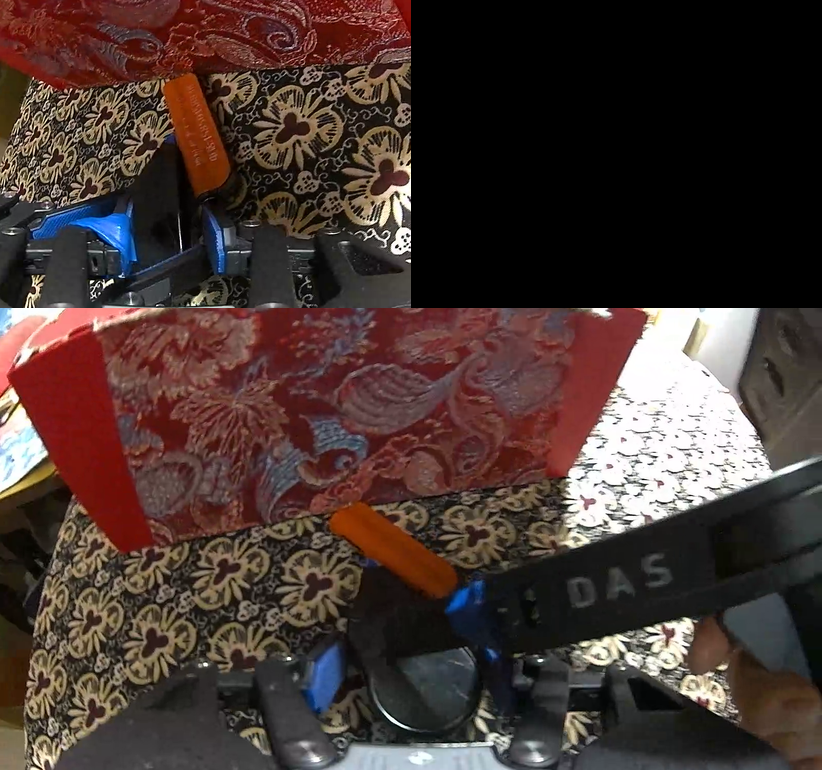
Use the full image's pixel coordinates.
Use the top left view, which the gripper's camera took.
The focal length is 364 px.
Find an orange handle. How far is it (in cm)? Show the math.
Pixel: (199, 135)
Opposite edges: (177, 141), (216, 127)
Size in the image = sqrt((216 - 177)^2 + (141 - 127)^2) = 41 px
Actual size ≈ 2.0 cm
Depth = focal length * actual size / size in the image = 364 * 2.0 / 41 = 17.8 cm
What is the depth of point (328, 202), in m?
0.130
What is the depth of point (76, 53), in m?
0.197
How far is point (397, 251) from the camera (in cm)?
10.6
